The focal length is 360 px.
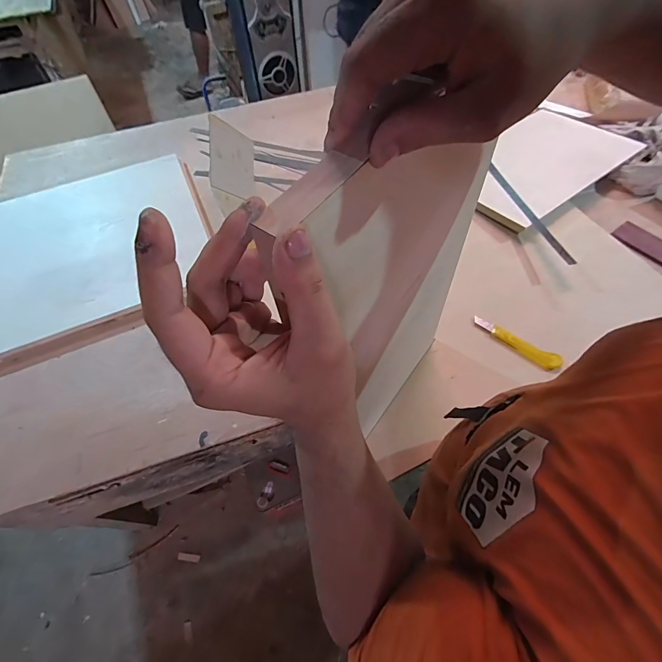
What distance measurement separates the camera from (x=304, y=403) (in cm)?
19.9

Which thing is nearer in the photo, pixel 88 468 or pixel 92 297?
pixel 88 468

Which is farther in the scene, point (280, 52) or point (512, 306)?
point (280, 52)

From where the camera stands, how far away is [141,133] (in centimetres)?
118.6

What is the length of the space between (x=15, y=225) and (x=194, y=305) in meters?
1.132

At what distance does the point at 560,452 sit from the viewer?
0.240m

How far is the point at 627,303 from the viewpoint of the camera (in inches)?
30.93

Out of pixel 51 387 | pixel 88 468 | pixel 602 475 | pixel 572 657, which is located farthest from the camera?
pixel 51 387

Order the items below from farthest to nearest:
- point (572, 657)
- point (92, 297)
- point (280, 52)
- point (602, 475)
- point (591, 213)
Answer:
point (280, 52), point (591, 213), point (92, 297), point (602, 475), point (572, 657)

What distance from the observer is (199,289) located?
186 mm

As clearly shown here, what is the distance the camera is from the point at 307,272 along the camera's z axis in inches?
6.85

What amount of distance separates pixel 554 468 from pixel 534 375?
55.7 centimetres

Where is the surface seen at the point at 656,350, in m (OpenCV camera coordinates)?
(0.219, 0.013, 0.246)

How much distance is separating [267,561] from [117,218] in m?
1.225

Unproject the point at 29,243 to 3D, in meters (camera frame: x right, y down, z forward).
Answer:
(-0.789, -0.229, 0.952)

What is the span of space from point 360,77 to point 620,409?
0.805ft

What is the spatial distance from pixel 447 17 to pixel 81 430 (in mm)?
873

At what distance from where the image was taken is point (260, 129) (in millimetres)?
1250

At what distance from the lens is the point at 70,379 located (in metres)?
0.802

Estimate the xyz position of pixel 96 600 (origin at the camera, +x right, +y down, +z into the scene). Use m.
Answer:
(-0.771, 0.886, 1.196)

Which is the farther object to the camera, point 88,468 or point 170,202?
point 170,202

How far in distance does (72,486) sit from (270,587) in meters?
0.877

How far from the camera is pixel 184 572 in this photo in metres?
1.229
